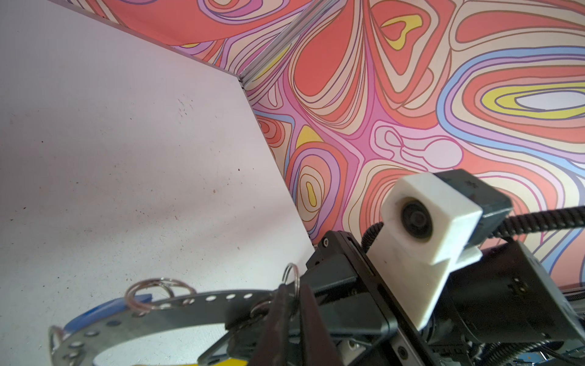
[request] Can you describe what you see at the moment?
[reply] I see a speckled white surface, a curved gray strip with holes and metal rings by a dark gripper, a small white camera-like device, and a colorful swirling pattern behind them.
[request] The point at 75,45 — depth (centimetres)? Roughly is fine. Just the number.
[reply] 36
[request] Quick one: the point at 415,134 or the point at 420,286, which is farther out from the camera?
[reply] point at 415,134
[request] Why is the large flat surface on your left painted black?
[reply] It isn't black; it's white with small dark specks.
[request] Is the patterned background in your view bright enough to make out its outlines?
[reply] Yes, the background is lit well enough that its swirling outlines are clear.
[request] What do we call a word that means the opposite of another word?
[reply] It is called an antonym.
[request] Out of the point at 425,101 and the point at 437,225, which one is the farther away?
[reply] point at 425,101
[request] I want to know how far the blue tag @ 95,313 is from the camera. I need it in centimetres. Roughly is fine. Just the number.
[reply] 7
